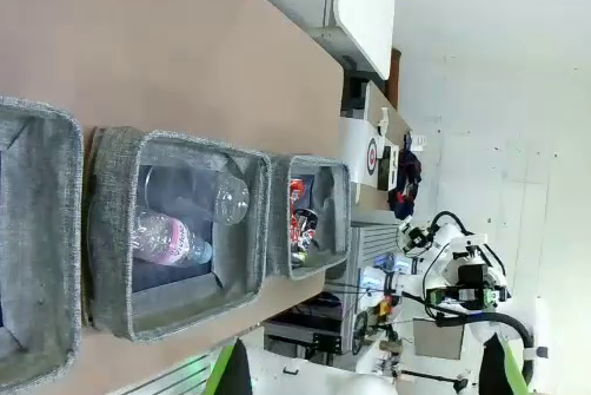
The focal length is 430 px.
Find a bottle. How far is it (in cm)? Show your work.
Position in the image: (164, 241)
Endpoints: (165, 265), (178, 219)
Apparent size = √((178 − 165)² + (265 − 219)²) = 48 px
Actual size ≈ 5.6 cm
Depth = focal length × actual size / apparent size = 430 × 5.6 / 48 = 50.2 cm
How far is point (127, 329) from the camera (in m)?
0.385
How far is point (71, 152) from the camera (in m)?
0.295
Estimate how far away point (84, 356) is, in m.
0.413
